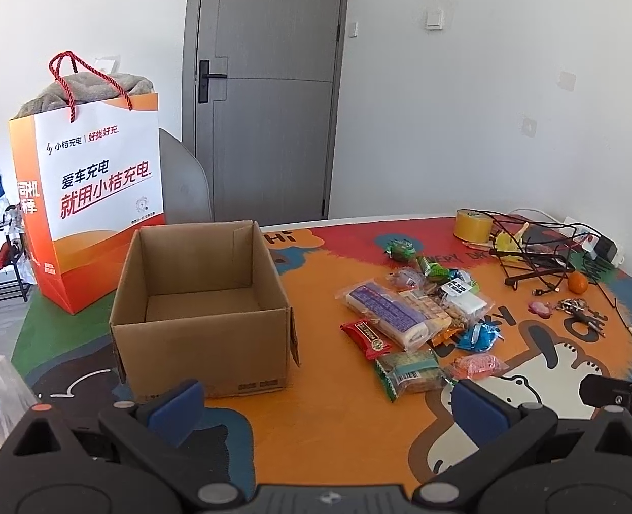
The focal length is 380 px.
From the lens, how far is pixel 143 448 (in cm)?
6.8

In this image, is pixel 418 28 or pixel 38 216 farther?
pixel 418 28

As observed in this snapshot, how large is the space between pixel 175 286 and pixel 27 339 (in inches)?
8.72

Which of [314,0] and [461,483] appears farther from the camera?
[314,0]

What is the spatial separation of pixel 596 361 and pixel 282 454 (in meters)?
0.440

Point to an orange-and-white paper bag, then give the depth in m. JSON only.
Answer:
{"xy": [90, 196], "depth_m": 0.419}

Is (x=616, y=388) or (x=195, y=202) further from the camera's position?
(x=195, y=202)

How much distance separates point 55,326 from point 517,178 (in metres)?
1.201

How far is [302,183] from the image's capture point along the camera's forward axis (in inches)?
88.67

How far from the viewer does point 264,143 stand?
6.733 feet

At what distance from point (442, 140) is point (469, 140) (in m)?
0.153

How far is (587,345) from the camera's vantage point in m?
0.438

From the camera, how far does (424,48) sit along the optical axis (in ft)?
4.364

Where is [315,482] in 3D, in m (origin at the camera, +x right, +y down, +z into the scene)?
(-0.001, 0.178, 0.262)

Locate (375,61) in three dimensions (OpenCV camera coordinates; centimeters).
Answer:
(28.2, -97.0, 166.6)

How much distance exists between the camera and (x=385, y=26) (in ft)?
5.065

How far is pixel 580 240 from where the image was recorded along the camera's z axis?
76.3cm

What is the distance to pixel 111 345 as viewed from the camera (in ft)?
1.270
